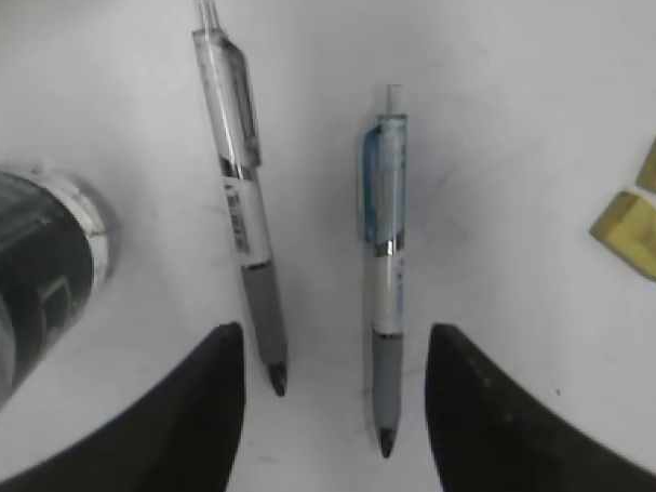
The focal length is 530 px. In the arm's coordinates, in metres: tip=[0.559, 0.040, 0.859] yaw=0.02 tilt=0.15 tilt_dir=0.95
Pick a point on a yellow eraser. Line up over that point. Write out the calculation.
Yellow eraser: pixel (631, 228)
Going straight down, the gripper lands at: (309, 245)
Gap right in the picture ~ 0.123 m
Gap up in the picture ~ 0.009 m
Picture right, in the arm's axes = (cos(yaw), sin(yaw)) = (cos(0.02), sin(0.02)) = (1.000, 0.020)
Picture up, in the arm's axes = (-sin(yaw), cos(yaw)) = (-0.020, 1.000)
Move = gap right * picture right + gap up * picture up = 0.123 * (1.000, 0.020) + 0.009 * (-0.020, 1.000) = (0.123, 0.011) m
New position = tip + move = (0.559, 0.040) + (0.123, 0.011) = (0.682, 0.051) m
Distance to move = sqrt(0.123**2 + 0.011**2) = 0.123 m
Lined up before moving (within 0.02 m)? 0.123 >= 0.02, so no
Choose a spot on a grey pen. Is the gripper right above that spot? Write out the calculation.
Grey pen: pixel (384, 158)
Going straight down, the gripper lands at: (309, 245)
Gap right in the picture ~ 0.027 m
Gap up in the picture ~ 0.035 m
Picture right, in the arm's axes = (cos(yaw), sin(yaw)) = (cos(0.02), sin(0.02)) = (1.000, 0.020)
Picture up, in the arm's axes = (-sin(yaw), cos(yaw)) = (-0.020, 1.000)
Move = gap right * picture right + gap up * picture up = 0.027 * (1.000, 0.020) + 0.035 * (-0.020, 1.000) = (0.026, 0.036) m
New position = tip + move = (0.559, 0.040) + (0.026, 0.036) = (0.585, 0.076) m
Distance to move = sqrt(0.026**2 + 0.036**2) = 0.044 m
Lined up (within 0.02 m)? 0.044 >= 0.02, so no
